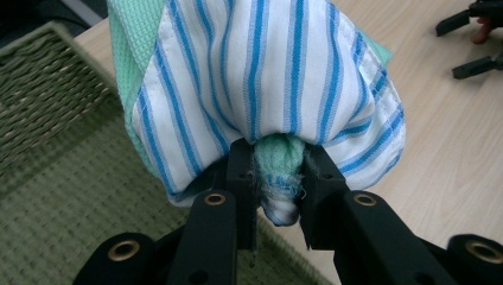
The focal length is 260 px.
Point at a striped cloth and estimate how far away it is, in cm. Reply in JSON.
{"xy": [265, 68], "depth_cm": 8.4}
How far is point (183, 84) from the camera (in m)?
0.097
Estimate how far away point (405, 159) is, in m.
0.311
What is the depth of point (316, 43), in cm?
8.4
